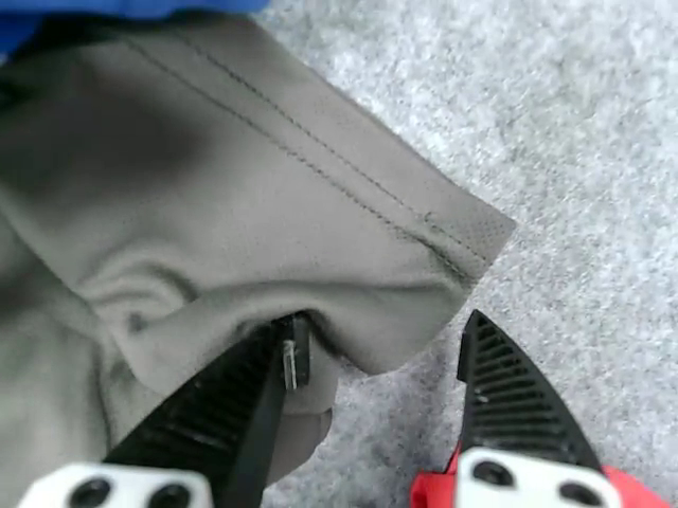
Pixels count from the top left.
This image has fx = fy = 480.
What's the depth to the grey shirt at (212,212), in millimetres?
Roughly 118 millimetres.
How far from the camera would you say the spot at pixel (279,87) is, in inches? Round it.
Roughly 4 inches.
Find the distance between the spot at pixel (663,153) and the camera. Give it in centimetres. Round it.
Roughly 14 centimetres.
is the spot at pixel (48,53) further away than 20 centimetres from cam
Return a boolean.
False
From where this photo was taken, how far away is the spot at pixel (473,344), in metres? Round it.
Roughly 0.11 metres.
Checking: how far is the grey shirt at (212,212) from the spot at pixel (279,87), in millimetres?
Roughly 34 millimetres.
